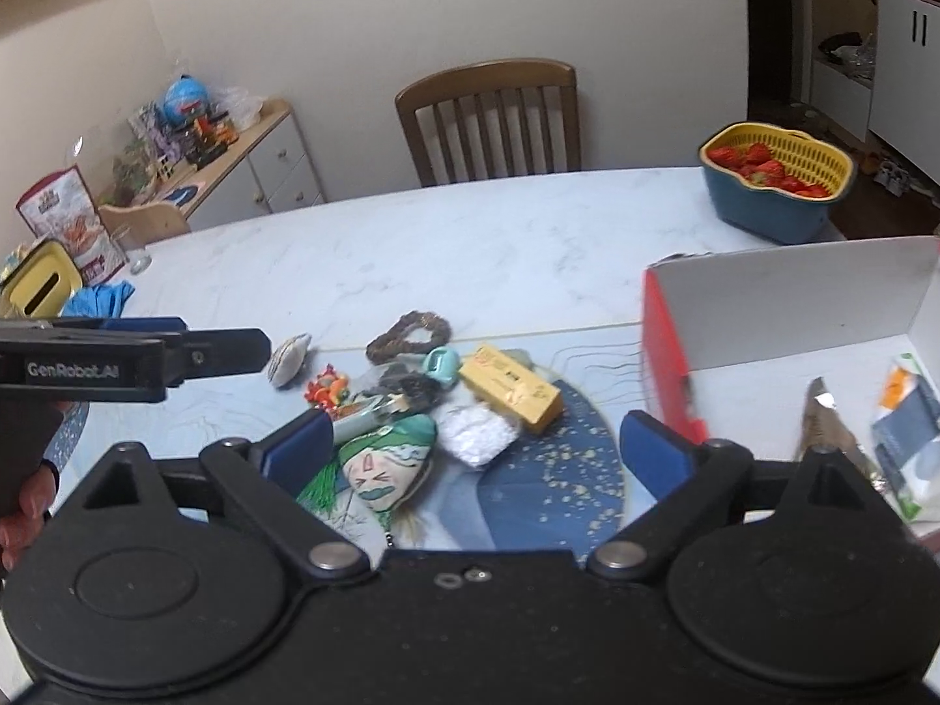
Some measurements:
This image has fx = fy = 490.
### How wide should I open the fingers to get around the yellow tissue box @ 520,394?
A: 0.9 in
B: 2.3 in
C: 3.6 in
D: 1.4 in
D

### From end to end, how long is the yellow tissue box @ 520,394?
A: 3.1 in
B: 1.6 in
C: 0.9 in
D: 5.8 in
A

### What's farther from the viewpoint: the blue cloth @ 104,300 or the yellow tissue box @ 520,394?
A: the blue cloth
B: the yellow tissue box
A

